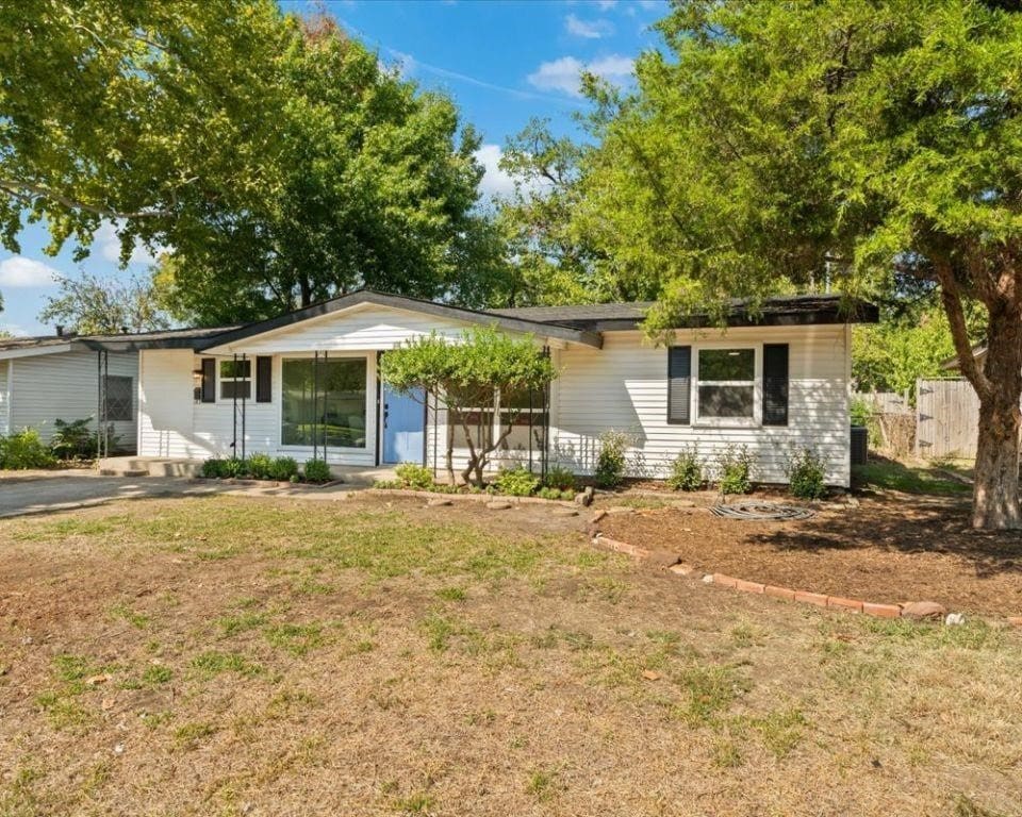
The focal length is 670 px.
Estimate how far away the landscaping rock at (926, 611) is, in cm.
466.4
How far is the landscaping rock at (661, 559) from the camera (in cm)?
612.1
